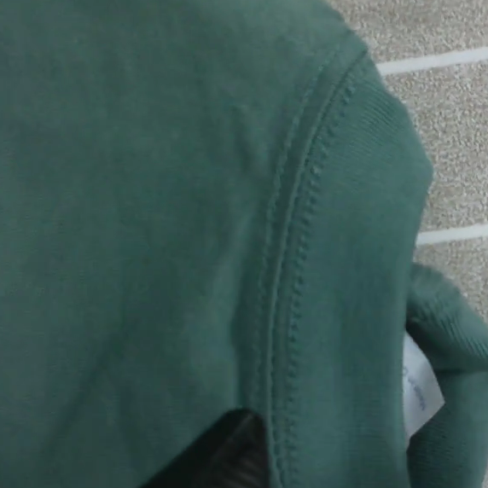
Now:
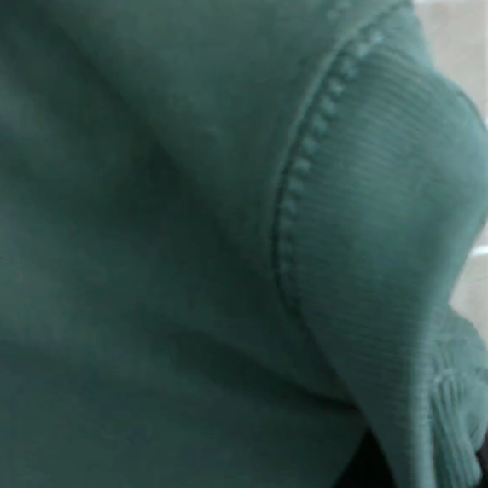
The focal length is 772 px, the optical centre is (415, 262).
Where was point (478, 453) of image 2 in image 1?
on the gripper
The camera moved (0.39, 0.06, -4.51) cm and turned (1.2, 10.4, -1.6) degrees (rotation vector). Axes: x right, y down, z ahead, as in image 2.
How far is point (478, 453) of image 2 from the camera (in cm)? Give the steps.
Same point in image 1: it moves with the camera, so can't triangulate
Depth by eye ≈ 9.7 cm
